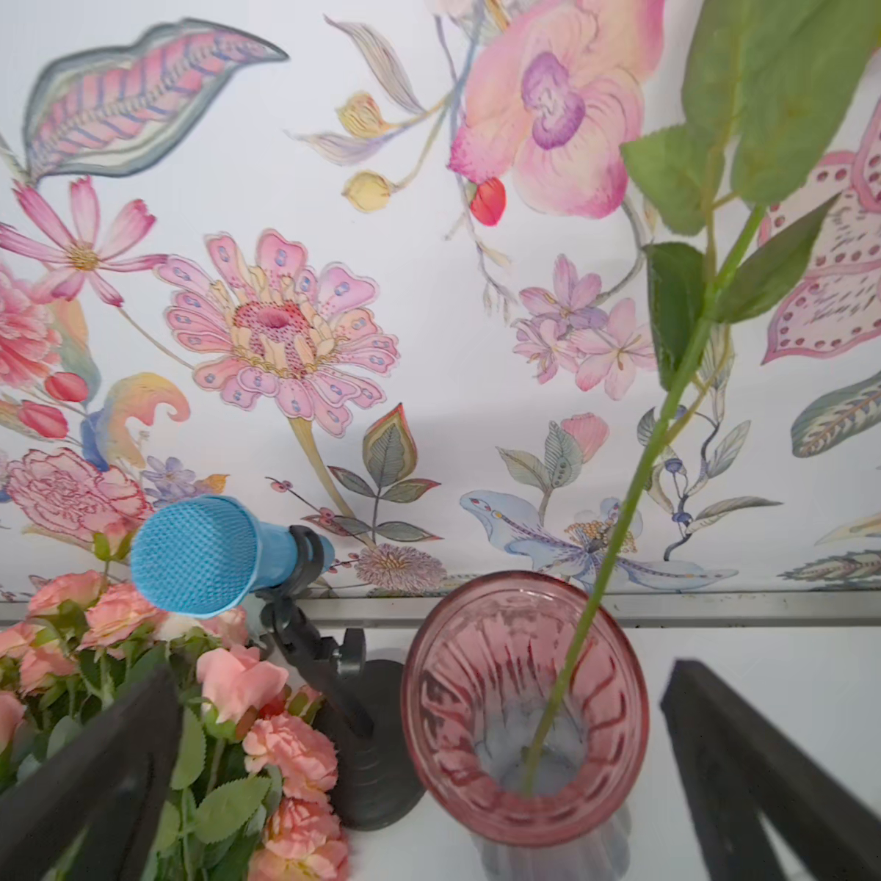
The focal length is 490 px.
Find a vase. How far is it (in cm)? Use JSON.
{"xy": [487, 653], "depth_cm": 23.3}
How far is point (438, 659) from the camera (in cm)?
22.5
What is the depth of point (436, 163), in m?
0.243
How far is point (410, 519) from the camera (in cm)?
42.0
